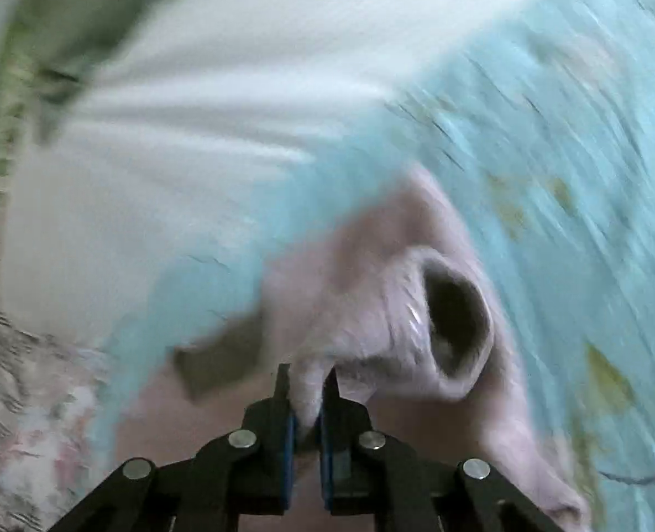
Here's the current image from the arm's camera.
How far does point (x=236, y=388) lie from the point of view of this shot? 274 mm.
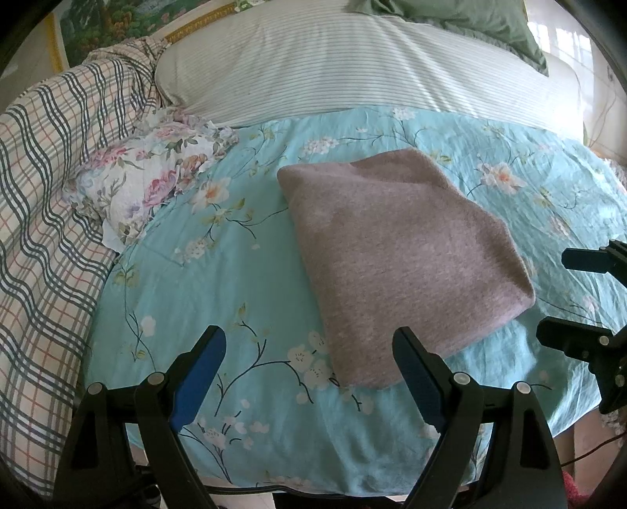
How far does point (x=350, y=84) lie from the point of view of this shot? 473 mm.
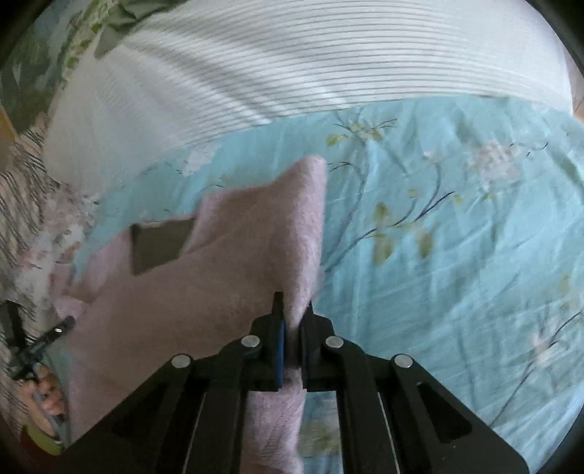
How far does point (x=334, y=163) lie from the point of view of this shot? 223 mm.
